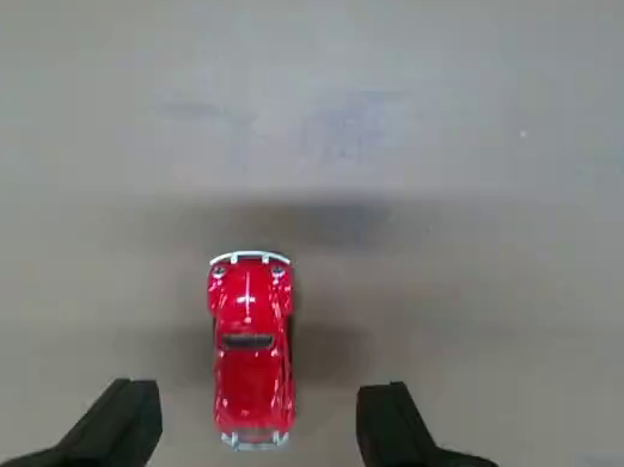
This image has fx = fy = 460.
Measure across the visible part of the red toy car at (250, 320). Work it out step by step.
Physical size: about 11.4 cm
Opposite edges: (250, 251), (252, 448)
Size in pixels = sqrt((252 - 250)^2 + (448 - 251)^2) = 197 px
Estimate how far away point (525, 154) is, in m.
0.245
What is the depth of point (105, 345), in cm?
27.2
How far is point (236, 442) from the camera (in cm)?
26.3
